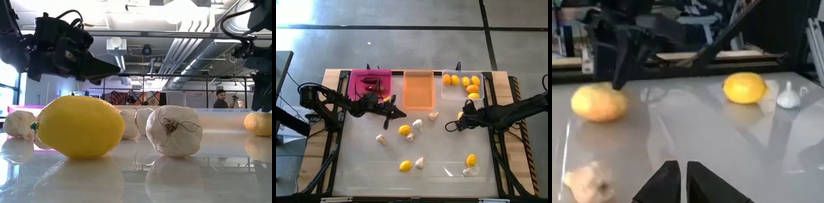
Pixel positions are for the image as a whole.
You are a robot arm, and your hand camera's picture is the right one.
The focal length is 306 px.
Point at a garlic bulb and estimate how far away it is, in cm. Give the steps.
Location: (590, 183)
Edges: (572, 193), (612, 177)
Size in the image = sqrt((612 - 572)^2 + (193 - 177)^2) = 43 px
Physical size ≈ 3.9 cm
Depth = focal length * physical size / size in the image = 306 * 3.9 / 43 = 27.8 cm
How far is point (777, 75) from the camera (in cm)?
61.4
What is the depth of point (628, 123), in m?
0.429
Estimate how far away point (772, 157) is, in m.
0.358
